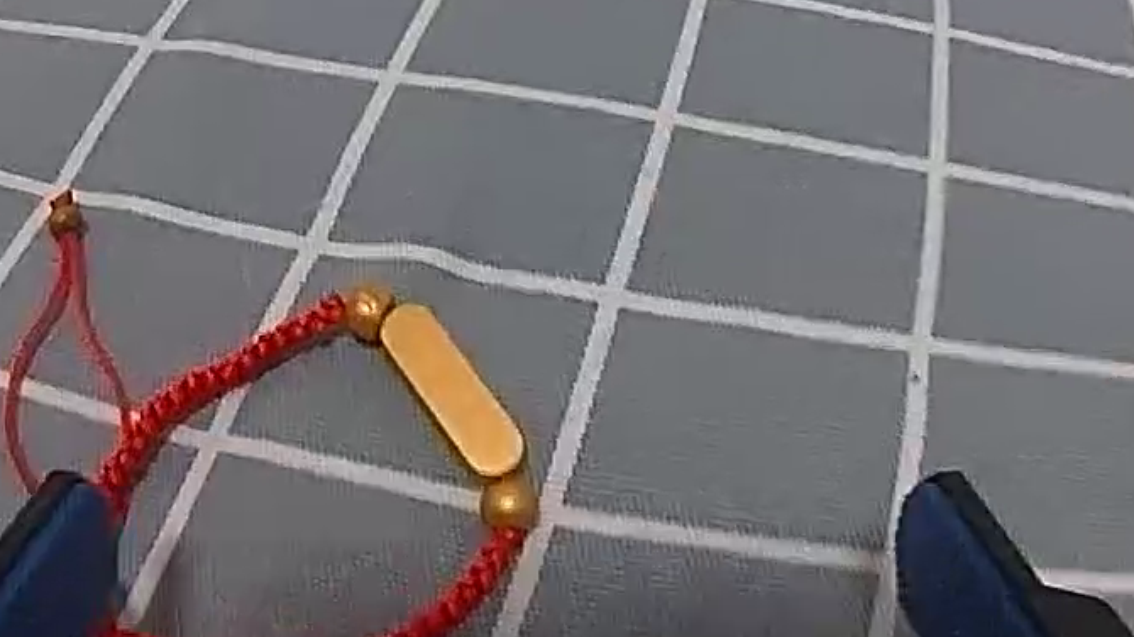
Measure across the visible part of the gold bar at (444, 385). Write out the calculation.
Actual size ≈ 3.0 cm
Opposite edges: (390, 310), (509, 473)
Size in pixels = sqrt((509 - 390)^2 + (473 - 310)^2) = 202 px
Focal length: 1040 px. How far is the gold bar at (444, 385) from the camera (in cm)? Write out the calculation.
Depth = focal length * actual size / size in pixels = 1040 * 3.0 / 202 = 15.4 cm
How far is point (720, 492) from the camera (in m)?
0.142
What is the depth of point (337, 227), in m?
0.169
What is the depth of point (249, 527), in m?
0.139
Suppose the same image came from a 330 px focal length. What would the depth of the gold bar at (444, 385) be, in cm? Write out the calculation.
Depth = focal length * actual size / size in pixels = 330 * 3.0 / 202 = 4.9 cm
